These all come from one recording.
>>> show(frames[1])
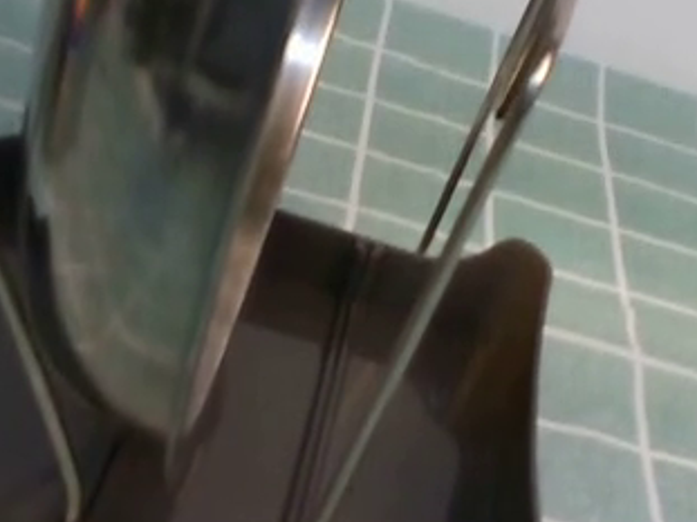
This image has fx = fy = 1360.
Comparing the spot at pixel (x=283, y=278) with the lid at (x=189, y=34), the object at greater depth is the spot at pixel (x=283, y=278).
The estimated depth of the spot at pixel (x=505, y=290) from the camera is 410 millimeters.
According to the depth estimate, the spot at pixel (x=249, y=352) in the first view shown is 398 millimeters from the camera.
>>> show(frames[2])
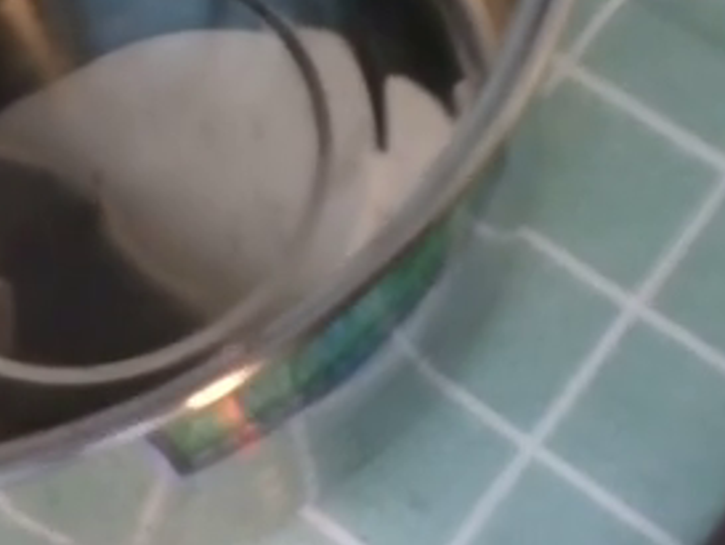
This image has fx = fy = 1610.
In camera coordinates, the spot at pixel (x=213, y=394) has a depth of 233 millimeters.
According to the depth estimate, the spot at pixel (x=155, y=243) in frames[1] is 209 millimeters from the camera.
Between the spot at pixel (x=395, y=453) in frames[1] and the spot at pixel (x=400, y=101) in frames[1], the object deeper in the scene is the spot at pixel (x=400, y=101) in frames[1].
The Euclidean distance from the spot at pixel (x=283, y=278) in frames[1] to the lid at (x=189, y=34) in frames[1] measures 234 millimeters.
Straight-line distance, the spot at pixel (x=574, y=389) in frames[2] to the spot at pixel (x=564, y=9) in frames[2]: 134 millimeters.
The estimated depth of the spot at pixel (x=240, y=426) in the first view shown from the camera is 373 millimeters.
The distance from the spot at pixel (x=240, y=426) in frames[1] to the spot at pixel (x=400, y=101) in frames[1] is 214 millimeters.
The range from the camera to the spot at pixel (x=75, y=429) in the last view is 233 millimeters.
